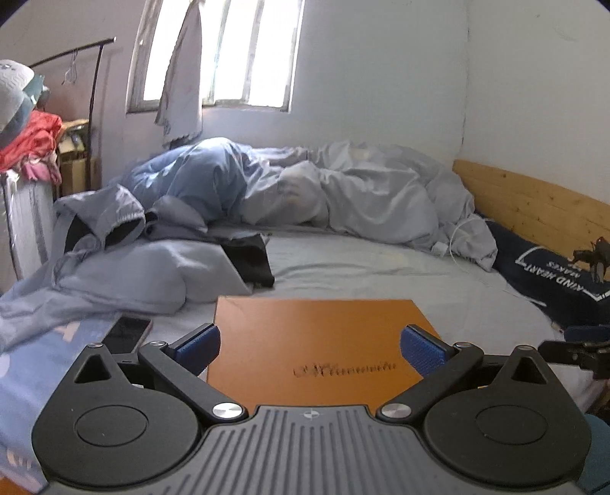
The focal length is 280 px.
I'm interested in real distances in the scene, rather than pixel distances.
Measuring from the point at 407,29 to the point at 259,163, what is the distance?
114.2cm

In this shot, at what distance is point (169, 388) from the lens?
0.069 metres

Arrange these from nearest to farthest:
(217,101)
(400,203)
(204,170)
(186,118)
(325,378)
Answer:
1. (325,378)
2. (204,170)
3. (400,203)
4. (186,118)
5. (217,101)

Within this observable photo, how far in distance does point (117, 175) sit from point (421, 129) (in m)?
1.600

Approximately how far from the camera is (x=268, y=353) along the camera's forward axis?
0.854ft

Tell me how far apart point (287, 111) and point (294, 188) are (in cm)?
57.9

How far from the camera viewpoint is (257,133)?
1.230 metres

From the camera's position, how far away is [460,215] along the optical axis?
1.038 metres

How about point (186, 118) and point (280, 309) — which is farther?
point (186, 118)

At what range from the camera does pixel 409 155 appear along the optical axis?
1169 mm

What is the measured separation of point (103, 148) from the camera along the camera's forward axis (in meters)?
1.070

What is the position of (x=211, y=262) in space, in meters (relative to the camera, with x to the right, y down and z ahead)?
(-0.195, 0.002, 0.513)

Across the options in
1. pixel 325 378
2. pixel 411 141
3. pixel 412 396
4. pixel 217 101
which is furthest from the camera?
pixel 411 141

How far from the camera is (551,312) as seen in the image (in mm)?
557

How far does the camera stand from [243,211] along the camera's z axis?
88.0 cm

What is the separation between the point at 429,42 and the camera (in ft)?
3.741

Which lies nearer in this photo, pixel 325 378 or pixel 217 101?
pixel 325 378

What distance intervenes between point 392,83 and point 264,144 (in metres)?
0.739

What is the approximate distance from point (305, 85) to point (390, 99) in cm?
43.8

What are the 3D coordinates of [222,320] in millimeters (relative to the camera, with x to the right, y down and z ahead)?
(-99, 64, 292)

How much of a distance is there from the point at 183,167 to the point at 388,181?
2.319ft

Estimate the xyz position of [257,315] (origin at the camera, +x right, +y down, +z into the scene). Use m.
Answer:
(-0.064, 0.060, 0.307)

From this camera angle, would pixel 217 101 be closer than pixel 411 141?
Yes
